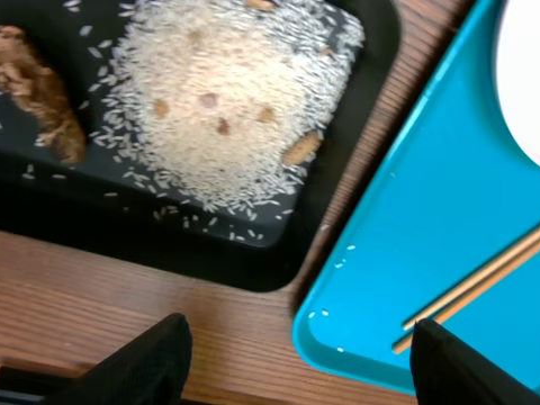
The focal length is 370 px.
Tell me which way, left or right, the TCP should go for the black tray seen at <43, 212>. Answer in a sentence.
Horizontally, the black tray seen at <43, 212> is offset from the gripper to the left.
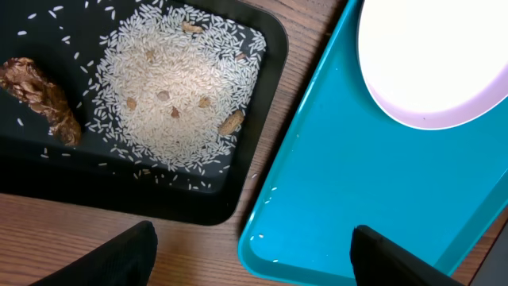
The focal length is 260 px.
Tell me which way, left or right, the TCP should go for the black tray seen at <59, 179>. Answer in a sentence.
Horizontally, the black tray seen at <59, 179> is offset from the gripper to the left.
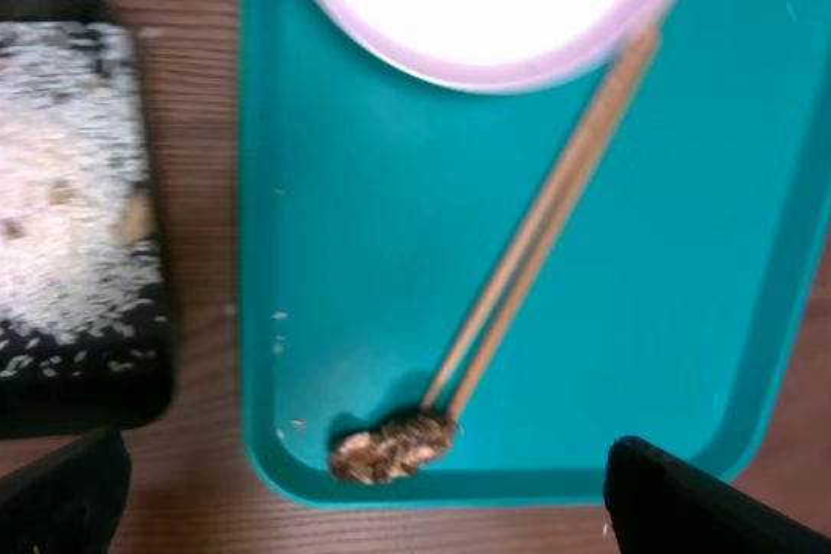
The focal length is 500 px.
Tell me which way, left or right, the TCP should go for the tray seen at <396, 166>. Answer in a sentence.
Horizontally, the tray seen at <396, 166> is offset from the gripper to the right.
